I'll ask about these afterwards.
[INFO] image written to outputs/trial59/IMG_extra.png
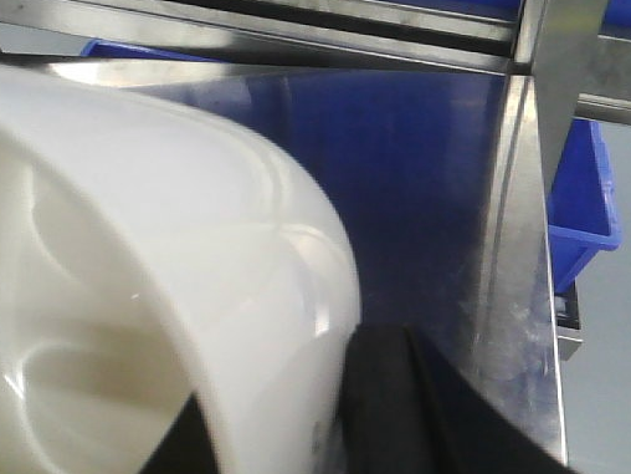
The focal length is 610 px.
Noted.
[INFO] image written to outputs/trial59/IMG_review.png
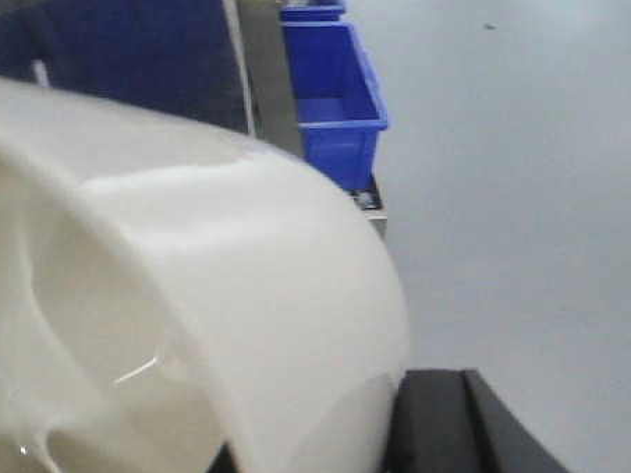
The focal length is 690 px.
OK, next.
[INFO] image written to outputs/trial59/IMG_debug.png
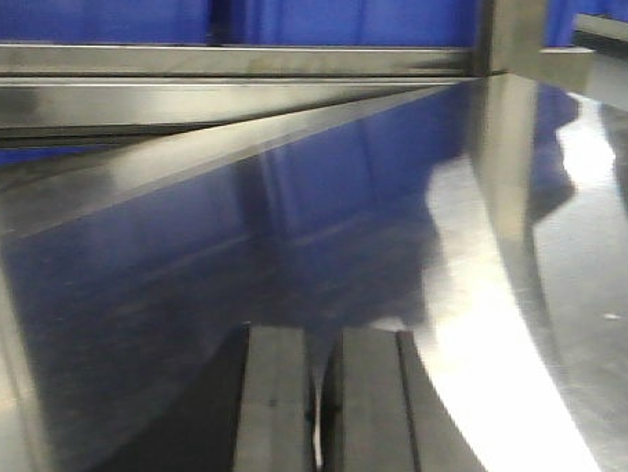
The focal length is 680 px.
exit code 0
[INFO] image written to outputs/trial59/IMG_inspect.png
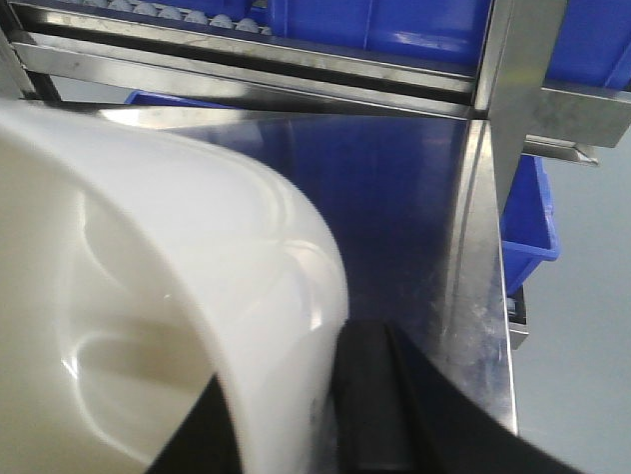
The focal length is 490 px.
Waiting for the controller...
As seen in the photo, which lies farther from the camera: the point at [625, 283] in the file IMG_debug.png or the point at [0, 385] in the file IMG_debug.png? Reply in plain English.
Probably the point at [625, 283] in the file IMG_debug.png.
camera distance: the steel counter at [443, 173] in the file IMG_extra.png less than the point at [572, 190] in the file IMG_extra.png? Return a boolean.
True
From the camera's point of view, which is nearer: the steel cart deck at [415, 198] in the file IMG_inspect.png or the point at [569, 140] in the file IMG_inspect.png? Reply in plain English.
The steel cart deck at [415, 198] in the file IMG_inspect.png is nearer the lens.
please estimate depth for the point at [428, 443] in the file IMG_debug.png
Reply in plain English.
Its depth is about 8.4 cm.
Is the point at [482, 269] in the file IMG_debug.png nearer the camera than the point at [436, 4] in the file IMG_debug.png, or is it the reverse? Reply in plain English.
It's the point at [482, 269] in the file IMG_debug.png.
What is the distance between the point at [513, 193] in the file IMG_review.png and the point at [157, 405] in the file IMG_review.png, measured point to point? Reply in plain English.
Estimated: 144.0 cm.
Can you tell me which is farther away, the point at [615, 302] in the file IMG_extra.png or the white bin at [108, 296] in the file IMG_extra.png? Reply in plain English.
The point at [615, 302] in the file IMG_extra.png, I'd say.
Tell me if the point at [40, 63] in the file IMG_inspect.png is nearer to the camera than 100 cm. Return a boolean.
True
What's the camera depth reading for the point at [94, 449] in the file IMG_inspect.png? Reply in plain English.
I'd estimate 16.4 cm.
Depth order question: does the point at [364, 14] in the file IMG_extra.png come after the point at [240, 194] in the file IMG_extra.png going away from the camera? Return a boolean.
True
